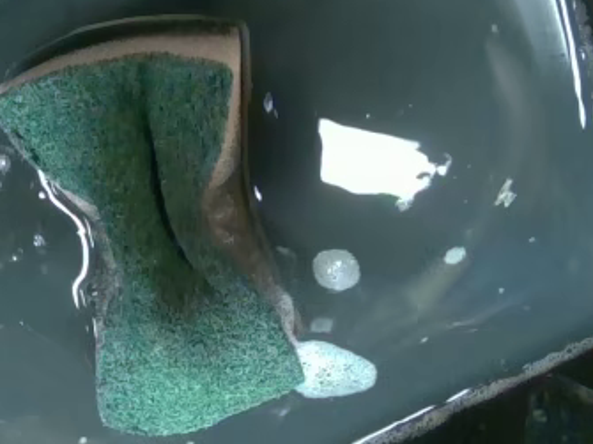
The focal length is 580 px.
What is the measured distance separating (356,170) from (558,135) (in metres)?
0.06

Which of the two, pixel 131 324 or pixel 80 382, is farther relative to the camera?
pixel 80 382

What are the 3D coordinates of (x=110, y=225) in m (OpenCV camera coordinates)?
(-0.037, 0.001, 0.113)

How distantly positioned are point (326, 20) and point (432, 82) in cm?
3.2

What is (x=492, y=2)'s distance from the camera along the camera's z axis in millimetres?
141

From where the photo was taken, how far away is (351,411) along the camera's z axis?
0.611 ft

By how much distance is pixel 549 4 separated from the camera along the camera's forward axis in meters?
0.14

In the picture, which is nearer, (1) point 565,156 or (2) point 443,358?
(1) point 565,156

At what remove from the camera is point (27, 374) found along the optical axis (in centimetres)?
15.9

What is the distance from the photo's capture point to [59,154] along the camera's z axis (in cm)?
10.7

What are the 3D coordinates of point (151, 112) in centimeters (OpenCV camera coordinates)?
(-2.8, -2.1, 10.7)

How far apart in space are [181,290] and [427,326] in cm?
8.6

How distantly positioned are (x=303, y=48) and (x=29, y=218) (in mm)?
81

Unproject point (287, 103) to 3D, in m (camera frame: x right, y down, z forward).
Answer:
(-0.002, -0.029, 0.142)

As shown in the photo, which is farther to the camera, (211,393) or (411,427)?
(411,427)

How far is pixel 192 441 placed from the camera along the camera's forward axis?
0.589 feet

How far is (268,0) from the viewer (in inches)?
5.17

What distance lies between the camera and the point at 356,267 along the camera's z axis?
0.542ft

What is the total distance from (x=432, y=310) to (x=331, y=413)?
4.6 centimetres

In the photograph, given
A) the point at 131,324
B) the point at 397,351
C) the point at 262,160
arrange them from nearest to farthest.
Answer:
the point at 131,324
the point at 262,160
the point at 397,351

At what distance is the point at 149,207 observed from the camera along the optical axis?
0.11 m

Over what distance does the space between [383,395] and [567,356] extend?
60 mm

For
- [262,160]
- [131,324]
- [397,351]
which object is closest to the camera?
[131,324]
